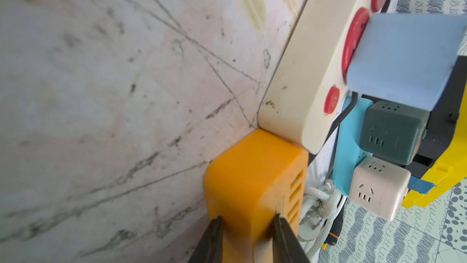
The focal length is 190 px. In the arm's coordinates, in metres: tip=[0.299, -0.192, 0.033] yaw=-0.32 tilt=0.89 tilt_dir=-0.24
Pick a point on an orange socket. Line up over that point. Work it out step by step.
Orange socket: at (253, 173)
Where the gripper would land: (248, 229)
Gap right in the image ≈ 0.004 m
Gap up in the image ≈ 0.030 m
Image right, in the arm's axes = (cos(yaw), sin(yaw)) = (cos(-0.32), sin(-0.32)) = (0.949, -0.315)
Image up, in the arm's axes = (-sin(yaw), cos(yaw)) = (0.315, 0.949)
Move = gap right × image right + gap up × image up = 0.004 × (0.949, -0.315) + 0.030 × (0.315, 0.949) = (0.013, 0.027) m
New position = tip + move = (0.299, -0.192) + (0.013, 0.027) = (0.312, -0.165) m
Distance to move = √(0.013² + 0.027²) = 0.030 m
Lined up before the move (within 0.02 m)? 0.030 ≥ 0.02, so no
